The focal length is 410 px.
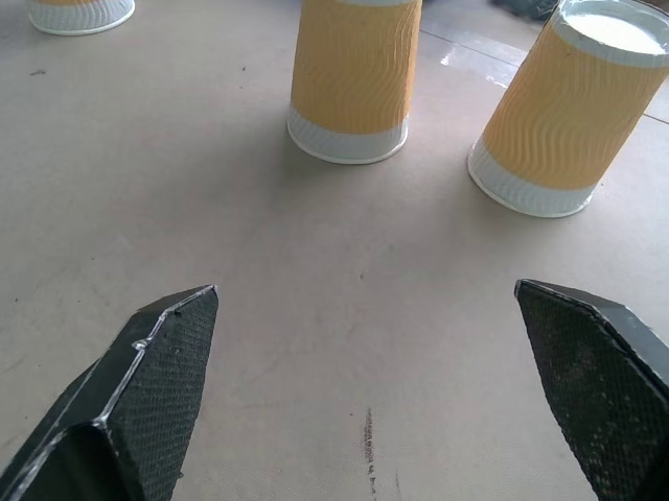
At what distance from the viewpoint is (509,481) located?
139 millimetres

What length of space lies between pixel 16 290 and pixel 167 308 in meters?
0.14

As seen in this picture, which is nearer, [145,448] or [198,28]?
[145,448]

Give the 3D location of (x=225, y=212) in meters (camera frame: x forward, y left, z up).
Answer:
(0.204, 0.051, 0.019)

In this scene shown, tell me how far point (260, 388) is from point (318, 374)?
0.88 inches

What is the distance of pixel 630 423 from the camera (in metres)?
0.06

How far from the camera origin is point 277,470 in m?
0.14

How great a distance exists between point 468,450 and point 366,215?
113 mm

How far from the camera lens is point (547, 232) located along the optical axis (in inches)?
8.20

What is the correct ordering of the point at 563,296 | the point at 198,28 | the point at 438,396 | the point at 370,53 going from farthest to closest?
1. the point at 198,28
2. the point at 370,53
3. the point at 438,396
4. the point at 563,296

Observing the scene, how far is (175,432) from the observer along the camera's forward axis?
0.07 metres

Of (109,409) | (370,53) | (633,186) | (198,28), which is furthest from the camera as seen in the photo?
(198,28)

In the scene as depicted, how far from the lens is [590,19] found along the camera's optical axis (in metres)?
0.18

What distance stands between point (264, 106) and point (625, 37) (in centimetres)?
18.4

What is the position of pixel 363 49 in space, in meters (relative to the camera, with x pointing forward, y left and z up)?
(0.186, -0.016, 0.092)

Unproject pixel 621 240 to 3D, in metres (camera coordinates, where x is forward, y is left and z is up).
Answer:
(0.207, -0.150, 0.005)

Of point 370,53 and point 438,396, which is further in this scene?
point 370,53

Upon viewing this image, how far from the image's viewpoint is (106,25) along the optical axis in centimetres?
28.8

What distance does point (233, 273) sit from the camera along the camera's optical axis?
0.601ft

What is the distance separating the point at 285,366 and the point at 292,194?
0.300 feet

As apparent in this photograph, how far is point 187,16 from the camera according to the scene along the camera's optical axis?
311mm

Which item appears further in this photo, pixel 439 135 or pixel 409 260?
pixel 439 135

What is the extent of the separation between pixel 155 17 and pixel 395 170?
0.23 meters
